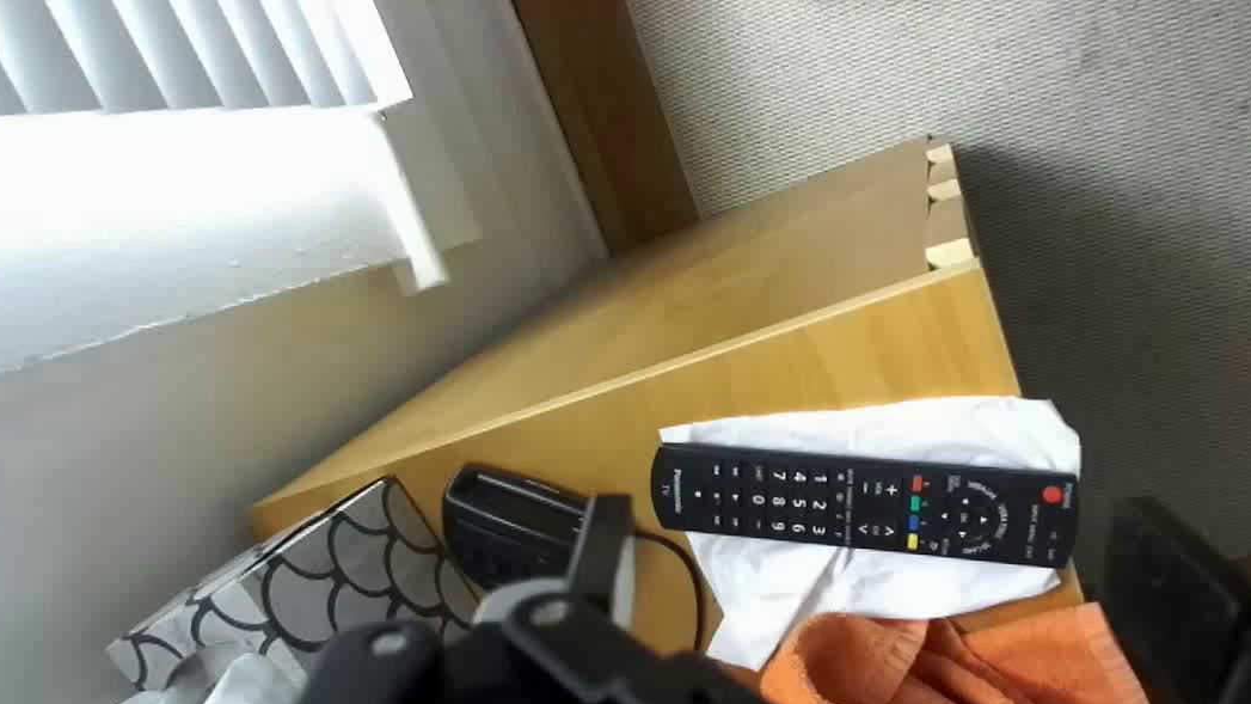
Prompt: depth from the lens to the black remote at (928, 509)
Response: 43.5 centimeters

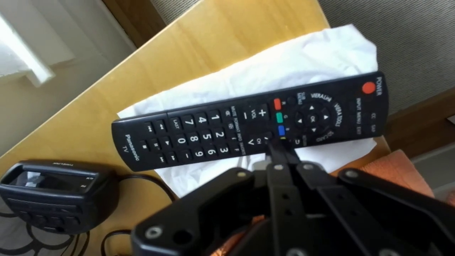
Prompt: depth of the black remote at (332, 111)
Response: 18.6 centimeters

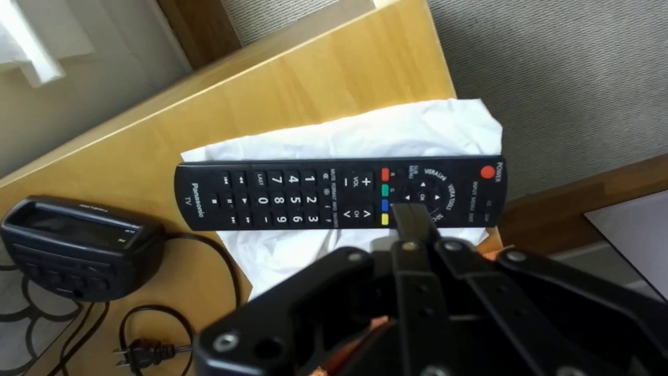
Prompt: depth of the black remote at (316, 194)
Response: 25.0 centimeters

